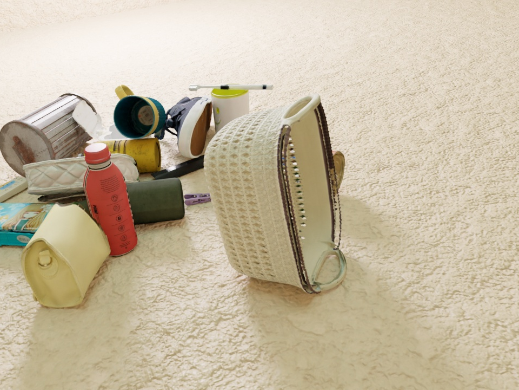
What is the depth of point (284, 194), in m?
0.592
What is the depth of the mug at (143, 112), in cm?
99.3
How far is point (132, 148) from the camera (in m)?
0.973
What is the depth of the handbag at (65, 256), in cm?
70.8
